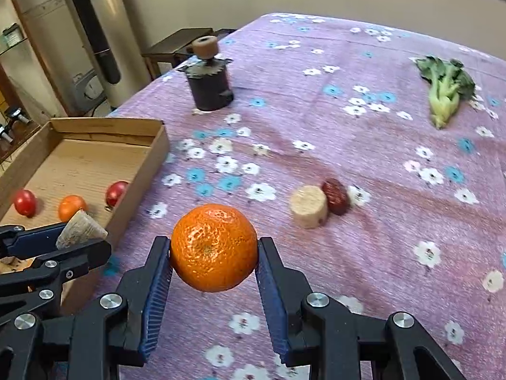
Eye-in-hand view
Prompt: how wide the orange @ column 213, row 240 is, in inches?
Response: The width across the orange @ column 213, row 240 works out to 1.3 inches.

